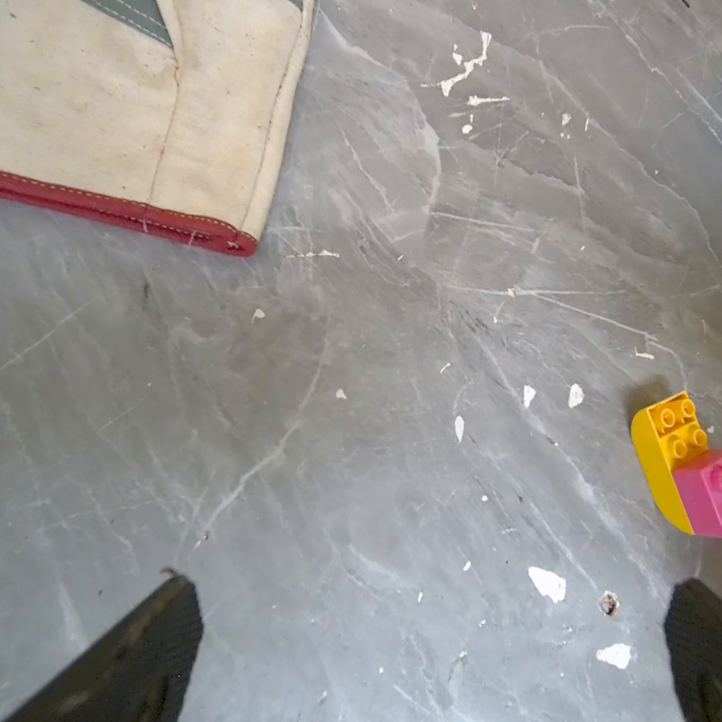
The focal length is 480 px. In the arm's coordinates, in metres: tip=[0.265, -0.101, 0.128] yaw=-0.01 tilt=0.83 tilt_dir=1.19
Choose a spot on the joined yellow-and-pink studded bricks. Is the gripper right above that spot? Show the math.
Joined yellow-and-pink studded bricks: at (697, 469)
Where the gripper would land: (322, 542)
Offset right in the image ≈ 0.177 m
Offset up in the image ≈ 0.028 m
Image right, in the arm's axes = (cos(yaw), sin(yaw)) = (cos(-0.01), sin(-0.01)) = (1.000, -0.010)
Image up, in the arm's axes = (-sin(yaw), cos(yaw)) = (0.010, 1.000)
Move = offset right · image right + offset up · image up = 0.177 · (1.000, -0.010) + 0.028 · (0.010, 1.000) = (0.177, 0.026) m
Goal = tip + move = (0.265, -0.101) + (0.177, 0.026) = (0.442, -0.075) m
Distance to move = √(0.177² + 0.026²) = 0.179 m
Lined up (within 0.02 m)? 0.179 ≥ 0.02, so no
